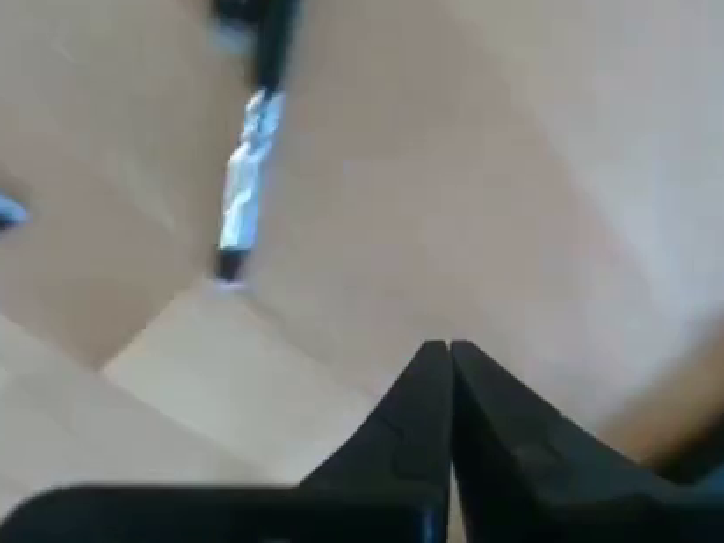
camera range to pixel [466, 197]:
17 centimeters
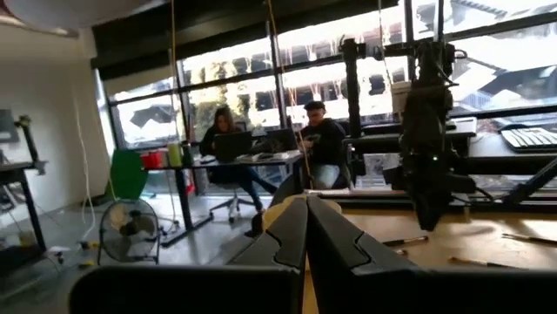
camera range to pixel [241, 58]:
375 centimeters
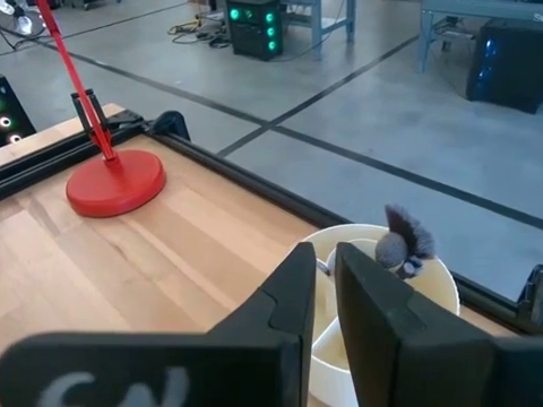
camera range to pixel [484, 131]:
219 centimeters
